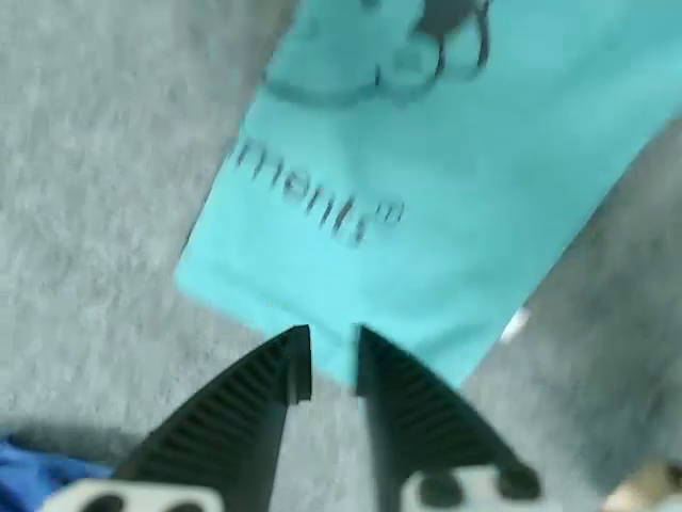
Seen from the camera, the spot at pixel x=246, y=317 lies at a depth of 24.4 cm.
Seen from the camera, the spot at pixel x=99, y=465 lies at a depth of 28.0 cm.
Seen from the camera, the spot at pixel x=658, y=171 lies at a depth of 19.9 cm.
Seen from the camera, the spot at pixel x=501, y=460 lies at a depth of 8.2 cm.
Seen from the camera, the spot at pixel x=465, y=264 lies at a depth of 22.0 cm.
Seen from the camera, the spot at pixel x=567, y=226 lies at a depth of 21.0 cm.
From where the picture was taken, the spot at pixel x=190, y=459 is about 8.5 cm away.
